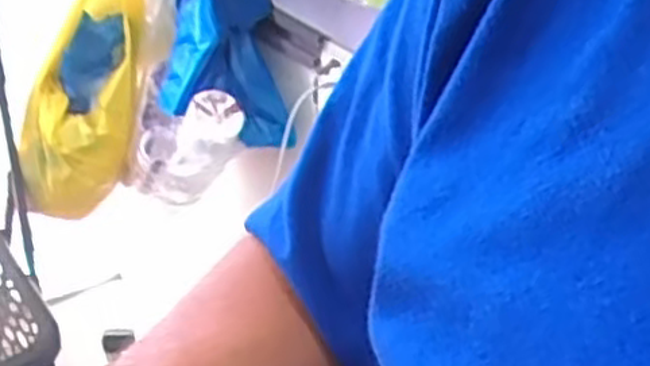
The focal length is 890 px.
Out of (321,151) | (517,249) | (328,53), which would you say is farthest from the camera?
(328,53)

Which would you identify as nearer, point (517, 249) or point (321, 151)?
point (517, 249)

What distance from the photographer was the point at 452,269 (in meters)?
0.212

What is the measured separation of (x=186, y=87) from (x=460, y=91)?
3.797ft

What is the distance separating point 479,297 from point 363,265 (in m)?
0.131

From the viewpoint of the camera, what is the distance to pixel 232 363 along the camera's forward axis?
1.062ft

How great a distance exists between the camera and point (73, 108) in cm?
140.3

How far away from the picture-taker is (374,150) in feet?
1.043

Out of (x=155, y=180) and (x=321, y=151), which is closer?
(x=321, y=151)

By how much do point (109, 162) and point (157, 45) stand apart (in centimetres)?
23.6

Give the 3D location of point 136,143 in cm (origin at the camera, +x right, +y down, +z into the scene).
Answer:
(-30.2, -6.3, 141.1)

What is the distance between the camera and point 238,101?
1339 millimetres

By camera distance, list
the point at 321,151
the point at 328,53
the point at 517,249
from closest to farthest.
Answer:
the point at 517,249 < the point at 321,151 < the point at 328,53

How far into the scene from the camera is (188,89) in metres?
1.372

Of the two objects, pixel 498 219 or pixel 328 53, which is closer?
pixel 498 219

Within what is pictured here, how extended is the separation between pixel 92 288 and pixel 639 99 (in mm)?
1930

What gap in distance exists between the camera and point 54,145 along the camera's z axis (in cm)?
135.0

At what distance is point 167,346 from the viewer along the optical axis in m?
0.325

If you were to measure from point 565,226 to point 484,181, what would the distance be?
3.0cm

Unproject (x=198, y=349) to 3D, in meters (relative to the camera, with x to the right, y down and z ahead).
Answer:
(-0.047, 0.061, 0.325)

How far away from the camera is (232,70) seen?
140.5cm

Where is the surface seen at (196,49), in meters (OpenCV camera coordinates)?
(-0.196, -0.203, 1.344)
